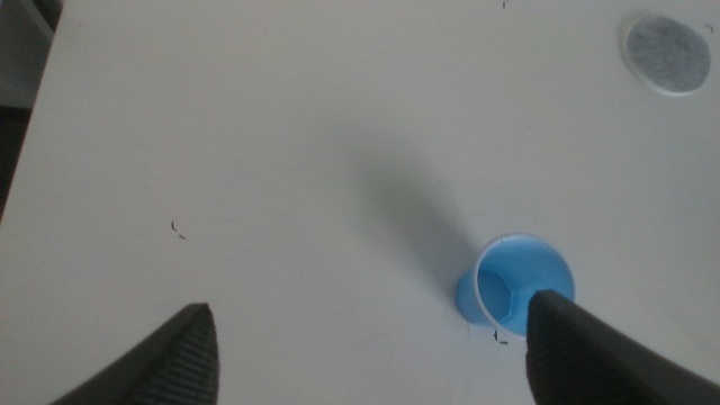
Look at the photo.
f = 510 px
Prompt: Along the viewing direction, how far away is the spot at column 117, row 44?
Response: 429 mm

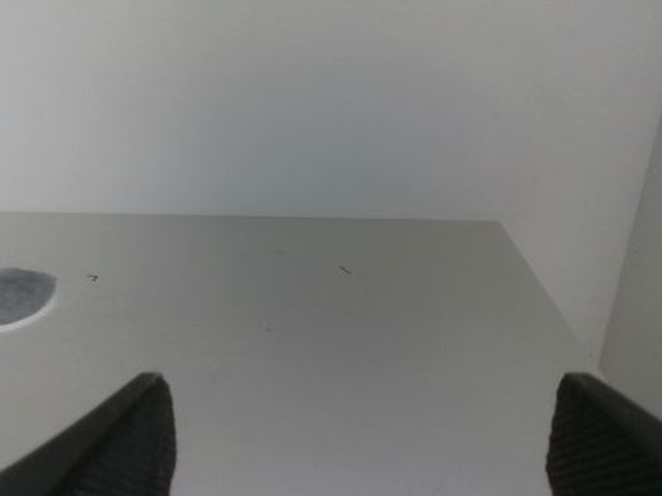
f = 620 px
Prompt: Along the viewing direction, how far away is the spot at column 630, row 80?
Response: 608 mm

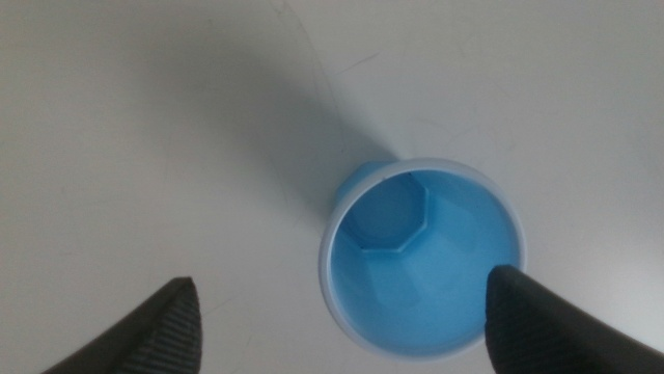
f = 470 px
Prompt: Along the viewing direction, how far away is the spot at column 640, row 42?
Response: 234 mm

